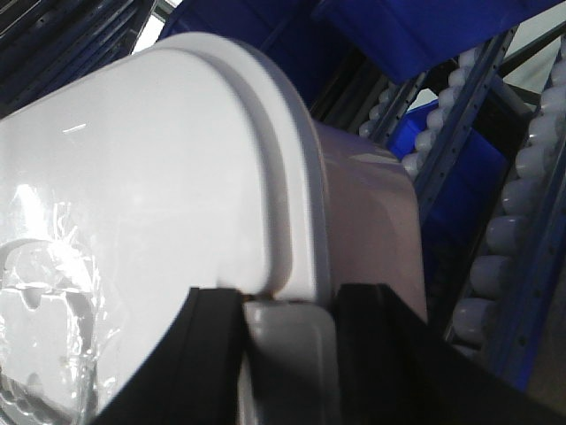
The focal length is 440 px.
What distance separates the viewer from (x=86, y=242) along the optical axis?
0.494 ft

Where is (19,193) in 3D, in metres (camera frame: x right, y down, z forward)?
(-0.105, -0.002, 0.176)

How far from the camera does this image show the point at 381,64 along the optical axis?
0.600m

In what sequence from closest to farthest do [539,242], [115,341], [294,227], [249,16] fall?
[294,227], [115,341], [539,242], [249,16]

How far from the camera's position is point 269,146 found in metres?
0.117

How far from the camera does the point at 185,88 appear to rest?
124mm

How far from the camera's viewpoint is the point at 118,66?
0.145 m

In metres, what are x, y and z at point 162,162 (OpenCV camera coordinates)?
(-0.035, -0.010, 0.129)

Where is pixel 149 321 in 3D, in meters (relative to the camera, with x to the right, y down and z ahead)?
(-0.040, 0.037, 0.133)

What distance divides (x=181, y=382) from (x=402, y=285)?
0.098 meters

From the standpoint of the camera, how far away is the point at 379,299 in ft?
0.334

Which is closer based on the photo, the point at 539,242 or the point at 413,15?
the point at 539,242

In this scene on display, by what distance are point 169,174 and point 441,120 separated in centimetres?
49.1

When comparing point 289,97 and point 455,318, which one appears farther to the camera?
point 455,318

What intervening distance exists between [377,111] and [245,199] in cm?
61.0

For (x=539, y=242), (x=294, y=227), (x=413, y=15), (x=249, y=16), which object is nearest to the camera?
(x=294, y=227)

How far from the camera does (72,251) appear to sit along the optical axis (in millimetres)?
156

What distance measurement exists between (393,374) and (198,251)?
0.061m

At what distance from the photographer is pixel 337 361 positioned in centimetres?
9.7

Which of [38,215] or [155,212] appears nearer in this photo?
[155,212]

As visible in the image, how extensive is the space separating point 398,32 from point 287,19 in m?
0.258

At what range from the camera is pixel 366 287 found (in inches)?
4.20

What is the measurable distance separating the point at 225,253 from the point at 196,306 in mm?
20
